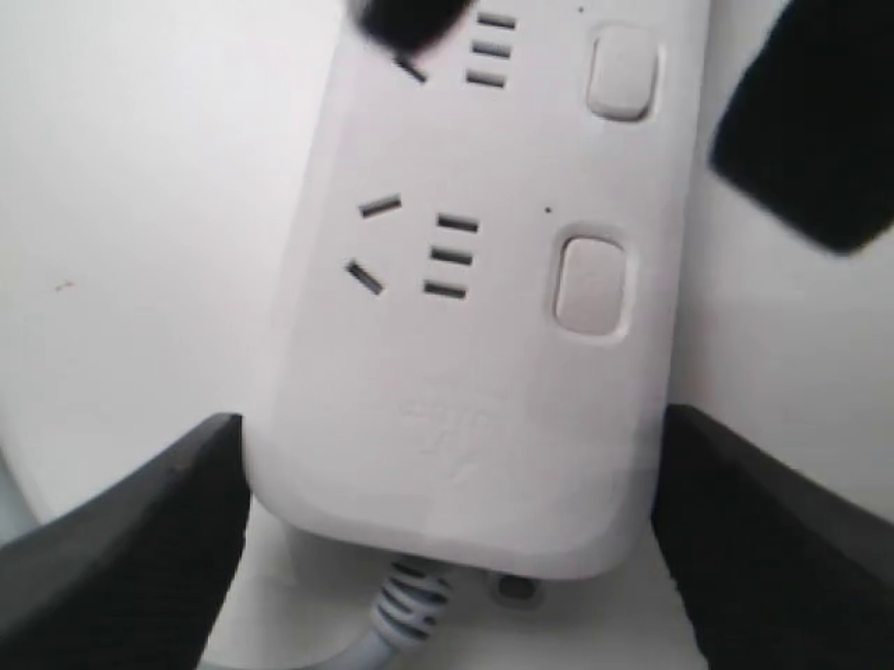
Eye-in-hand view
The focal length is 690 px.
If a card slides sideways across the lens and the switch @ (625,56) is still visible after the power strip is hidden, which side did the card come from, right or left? left
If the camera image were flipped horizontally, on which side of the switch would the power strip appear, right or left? right
